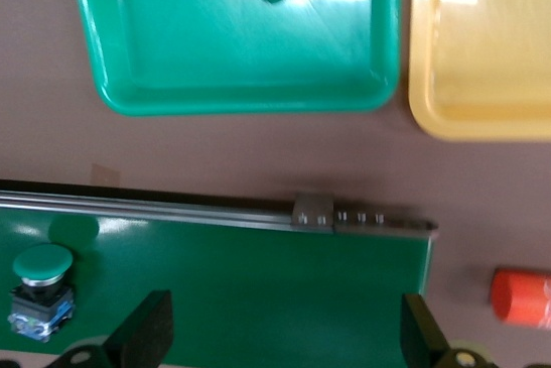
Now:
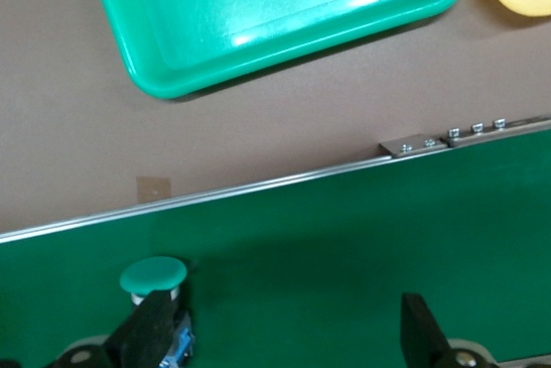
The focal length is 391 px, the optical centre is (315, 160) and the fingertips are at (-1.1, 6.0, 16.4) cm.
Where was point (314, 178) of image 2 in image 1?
[213, 224]
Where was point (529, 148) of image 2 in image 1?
[392, 247]
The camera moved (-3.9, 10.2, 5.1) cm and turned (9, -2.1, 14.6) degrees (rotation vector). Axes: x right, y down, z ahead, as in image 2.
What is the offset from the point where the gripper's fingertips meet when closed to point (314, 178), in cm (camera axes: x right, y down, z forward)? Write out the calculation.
Same point in image 1: (213, 224)
Lens distortion: small
With the camera's turn undone = (213, 224) rotated by (-9, 2.1, -14.6) degrees = (252, 311)
Parallax in y = 311 − 178 = 133 px
Pixels from centre = 311 − 160 = 151 px
Depth = (focal length × move down − pixels from centre × move ahead) / parallax = (391 × 10.2 − 151 × 5.1) / 133 = (3988.2 − 770.1) / 133 = 3218.1 / 133 = 24.2 cm
Right of the camera = (x − centre x) × depth / focal length = (314 − 315) × 24.2 / 391 = -0.1 cm
Down from the camera = (y − centre y) × depth / focal length = (178 − 160) × 24.2 / 391 = 1.1 cm
From the fingertips = (right, down, depth) − fingertips = (-0.1, 1.1, 24.2) − (-1.1, 6.0, 16.4) = (1.0, -4.9, 7.8) cm
Between the fingers? no
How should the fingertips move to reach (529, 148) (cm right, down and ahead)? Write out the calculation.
Same point in image 1: (392, 247)
Lens distortion: small
With the camera's turn undone = (392, 247) rotated by (-9, 2.1, -14.6) degrees = (439, 289)
Parallax in y = 289 − 148 = 141 px
Pixels from centre = 289 − 160 = 129 px
Depth = (focal length × move down − pixels from centre × move ahead) / parallax = (391 × 10.2 − 129 × 5.1) / 141 = (3988.2 − 657.9) / 141 = 3330.3 / 141 = 23.6 cm
Right of the camera = (x − centre x) × depth / focal length = (529 − 315) × 23.6 / 391 = 12.9 cm
Down from the camera = (y − centre y) × depth / focal length = (148 − 160) × 23.6 / 391 = -0.7 cm
From the fingertips = (right, down, depth) − fingertips = (12.9, -0.7, 23.6) − (-1.1, 6.0, 16.4) = (14.0, -6.7, 7.2) cm
Between the fingers? no
